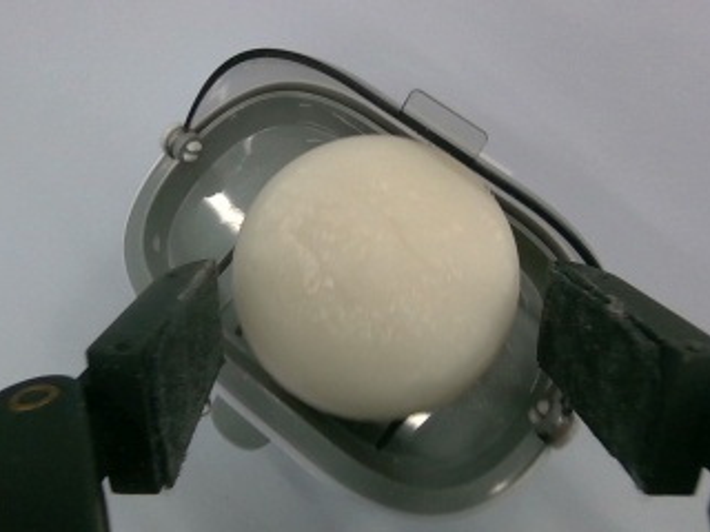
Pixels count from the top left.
The distance from the camera to the surface at <393, 83> comes out to 0.18 metres.
Measured from the camera, the farther of the surface at <704, 25> and the surface at <160, 333> is the surface at <704, 25>.
The range from the camera to the surface at <402, 32> is 0.18 metres.
The camera is separated from the surface at <562, 149> by 0.17 metres.
The Euclidean distance from the surface at <160, 333> to the surface at <600, 140> measures 0.16 metres.
